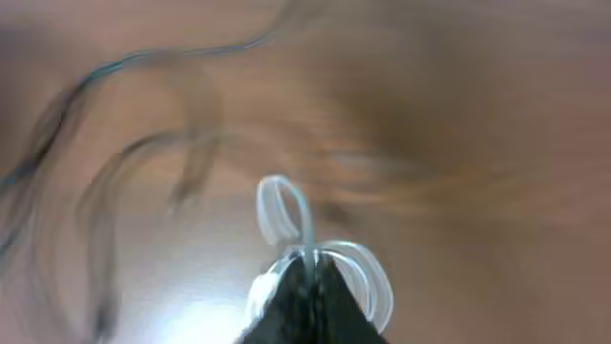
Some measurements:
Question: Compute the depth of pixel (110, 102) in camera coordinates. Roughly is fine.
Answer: 31 cm

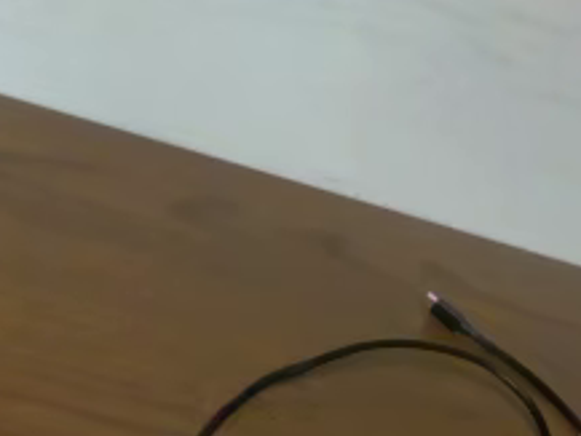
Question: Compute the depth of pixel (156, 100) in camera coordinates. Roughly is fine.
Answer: 61 cm

